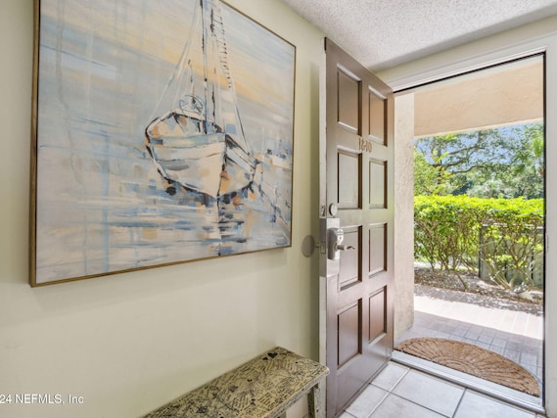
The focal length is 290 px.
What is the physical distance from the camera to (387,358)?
2206mm

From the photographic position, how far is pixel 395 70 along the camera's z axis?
222 cm

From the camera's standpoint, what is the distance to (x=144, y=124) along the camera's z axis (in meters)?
1.01

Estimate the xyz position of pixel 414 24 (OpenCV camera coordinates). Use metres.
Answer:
(0.83, -1.12, 1.71)

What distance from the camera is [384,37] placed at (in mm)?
1851

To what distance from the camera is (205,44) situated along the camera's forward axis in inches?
46.1

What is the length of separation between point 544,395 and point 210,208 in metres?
2.23

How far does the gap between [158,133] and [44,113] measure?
0.31 meters

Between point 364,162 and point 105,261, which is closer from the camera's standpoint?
point 105,261

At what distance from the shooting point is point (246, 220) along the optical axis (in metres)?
1.34

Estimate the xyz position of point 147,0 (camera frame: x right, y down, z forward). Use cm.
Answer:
(-45, -73, 102)

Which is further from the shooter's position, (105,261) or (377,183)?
(377,183)

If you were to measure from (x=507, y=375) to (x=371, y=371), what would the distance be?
1.03 meters

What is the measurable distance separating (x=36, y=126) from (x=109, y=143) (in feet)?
0.57

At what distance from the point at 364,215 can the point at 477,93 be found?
140 inches

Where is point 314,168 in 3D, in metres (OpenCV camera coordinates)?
(0.23, -0.25, 1.76)

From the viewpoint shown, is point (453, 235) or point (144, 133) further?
point (453, 235)

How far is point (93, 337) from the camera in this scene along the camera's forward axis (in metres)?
0.94

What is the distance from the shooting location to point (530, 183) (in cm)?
517

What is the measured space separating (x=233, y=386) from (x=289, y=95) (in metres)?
1.41

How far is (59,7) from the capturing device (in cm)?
84

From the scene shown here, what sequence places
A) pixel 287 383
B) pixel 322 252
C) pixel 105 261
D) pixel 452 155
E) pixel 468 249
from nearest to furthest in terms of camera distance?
1. pixel 105 261
2. pixel 287 383
3. pixel 322 252
4. pixel 468 249
5. pixel 452 155

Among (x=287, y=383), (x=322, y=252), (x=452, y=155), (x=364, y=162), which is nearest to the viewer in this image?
(x=287, y=383)
